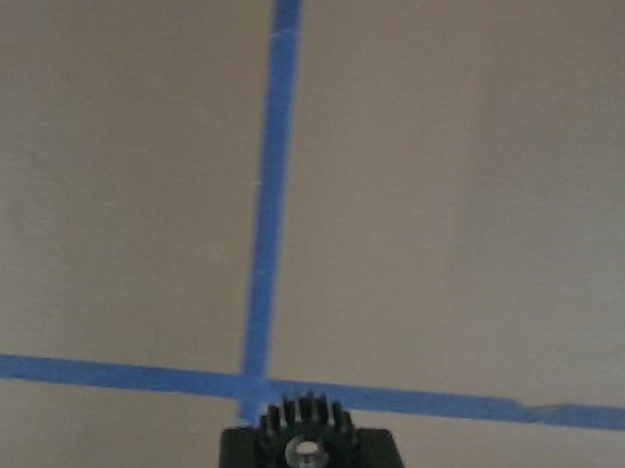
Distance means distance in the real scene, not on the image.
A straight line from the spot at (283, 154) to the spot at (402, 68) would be 5.3 centimeters long.
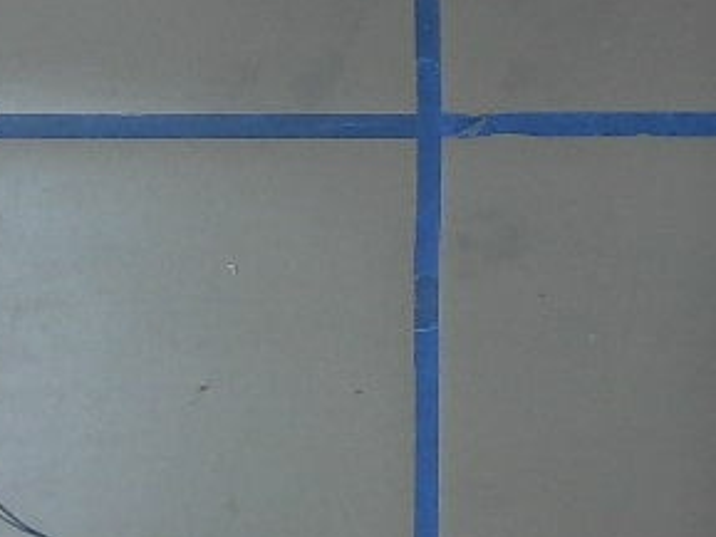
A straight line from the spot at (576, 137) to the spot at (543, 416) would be 11.9 centimeters long.
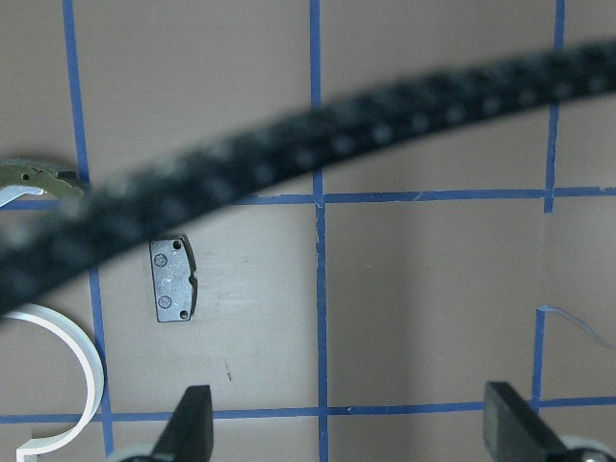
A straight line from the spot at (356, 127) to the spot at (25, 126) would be 43.4 centimeters long.
